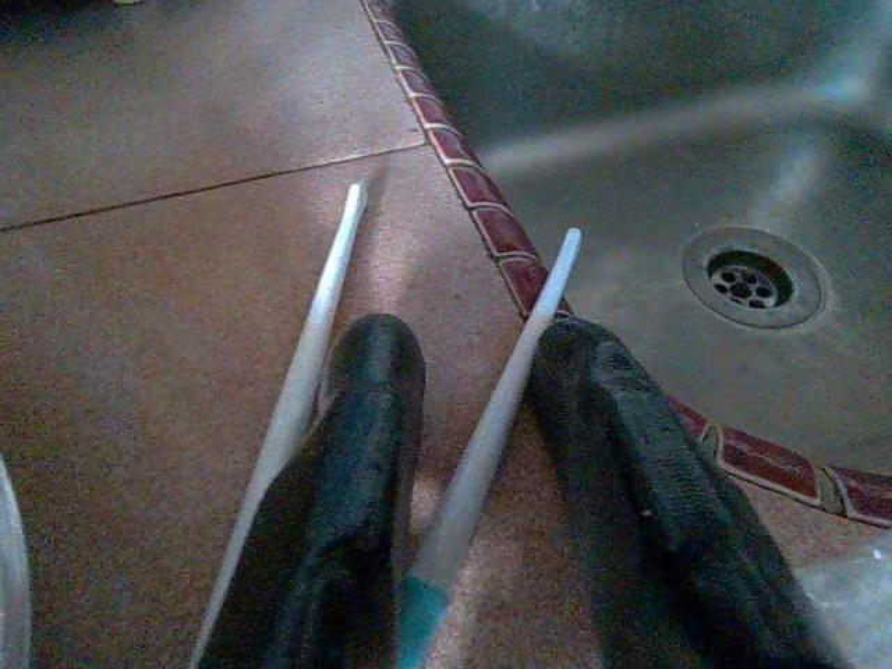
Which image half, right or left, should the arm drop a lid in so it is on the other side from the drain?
Left

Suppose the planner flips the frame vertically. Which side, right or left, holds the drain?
Right

